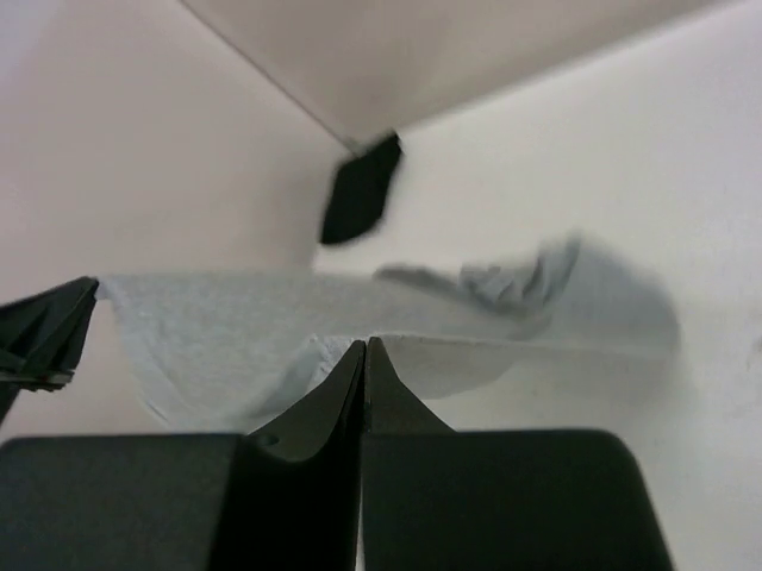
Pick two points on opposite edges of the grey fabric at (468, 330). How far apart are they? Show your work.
True span ≈ 48.1 cm
Opposite edges: (129, 357), (673, 314)
Span in pixels = √((673 − 129)² + (357 − 314)²) = 546 px
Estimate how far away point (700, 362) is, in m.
0.410
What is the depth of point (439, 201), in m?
0.767
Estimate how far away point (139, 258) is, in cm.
77.3
